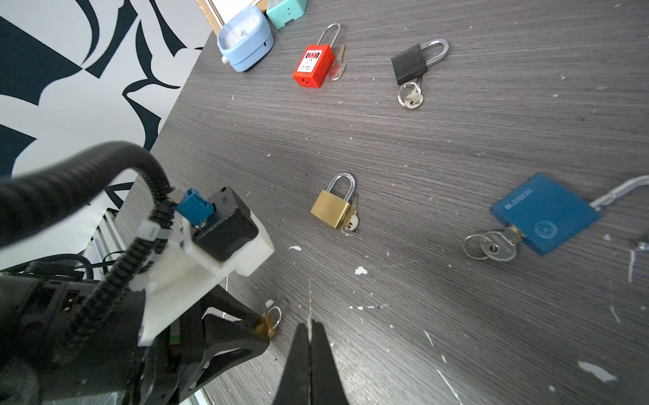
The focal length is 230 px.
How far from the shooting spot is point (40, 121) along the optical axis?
461 millimetres

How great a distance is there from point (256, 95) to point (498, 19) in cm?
31.1

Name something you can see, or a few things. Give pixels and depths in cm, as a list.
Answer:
- key (499, 245): 15.0 cm
- held small brass padlock (267, 326): 21.6 cm

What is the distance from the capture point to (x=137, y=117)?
57.4cm

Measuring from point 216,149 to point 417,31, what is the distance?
32.5cm

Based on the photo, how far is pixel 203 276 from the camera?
137 mm

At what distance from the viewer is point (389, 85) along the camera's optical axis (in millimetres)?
243

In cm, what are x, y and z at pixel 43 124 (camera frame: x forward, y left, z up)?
(46.4, 54.8, 15.5)

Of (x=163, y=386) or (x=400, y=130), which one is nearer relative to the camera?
(x=163, y=386)

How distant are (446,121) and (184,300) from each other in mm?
238

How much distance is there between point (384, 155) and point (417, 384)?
17.5 centimetres

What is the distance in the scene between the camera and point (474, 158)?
0.18m

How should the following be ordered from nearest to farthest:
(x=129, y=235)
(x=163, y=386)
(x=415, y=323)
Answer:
(x=163, y=386), (x=415, y=323), (x=129, y=235)

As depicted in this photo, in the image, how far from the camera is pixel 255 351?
200mm

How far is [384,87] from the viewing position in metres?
0.25

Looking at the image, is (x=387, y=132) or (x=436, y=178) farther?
(x=387, y=132)

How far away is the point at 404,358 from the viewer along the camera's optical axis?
165mm

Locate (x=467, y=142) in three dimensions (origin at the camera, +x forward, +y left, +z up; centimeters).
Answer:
(18.7, -12.9, 4.8)
